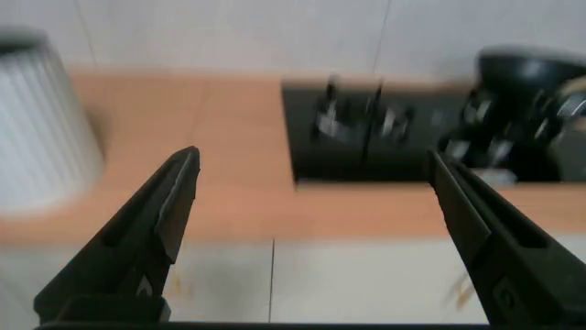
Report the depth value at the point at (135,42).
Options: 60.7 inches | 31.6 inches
31.6 inches
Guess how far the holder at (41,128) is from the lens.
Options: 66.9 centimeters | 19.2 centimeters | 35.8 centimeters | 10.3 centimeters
35.8 centimeters
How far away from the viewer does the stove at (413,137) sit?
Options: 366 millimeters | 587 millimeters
587 millimeters
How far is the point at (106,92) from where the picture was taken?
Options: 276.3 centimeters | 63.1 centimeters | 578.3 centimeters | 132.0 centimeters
63.1 centimeters
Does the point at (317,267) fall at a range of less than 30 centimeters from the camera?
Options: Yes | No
No
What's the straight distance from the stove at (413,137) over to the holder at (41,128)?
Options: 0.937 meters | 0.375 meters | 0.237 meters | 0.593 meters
0.593 meters
